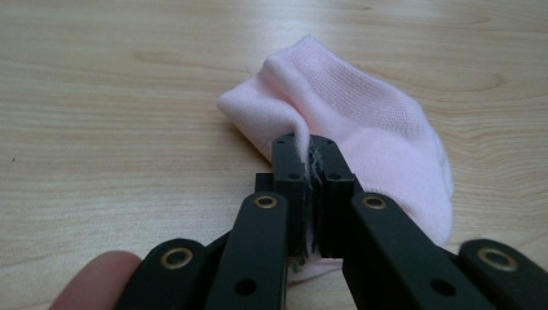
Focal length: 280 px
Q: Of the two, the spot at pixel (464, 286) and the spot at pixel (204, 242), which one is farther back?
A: spot at pixel (204, 242)
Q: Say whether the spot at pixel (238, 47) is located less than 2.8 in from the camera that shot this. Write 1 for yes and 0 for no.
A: 0
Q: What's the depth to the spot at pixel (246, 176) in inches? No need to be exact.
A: 4
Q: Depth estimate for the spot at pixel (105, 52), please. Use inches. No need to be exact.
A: 5
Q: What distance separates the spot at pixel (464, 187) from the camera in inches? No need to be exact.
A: 5
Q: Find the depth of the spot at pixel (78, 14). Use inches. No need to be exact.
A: 6
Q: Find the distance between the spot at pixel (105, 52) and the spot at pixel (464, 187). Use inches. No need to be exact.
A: 7
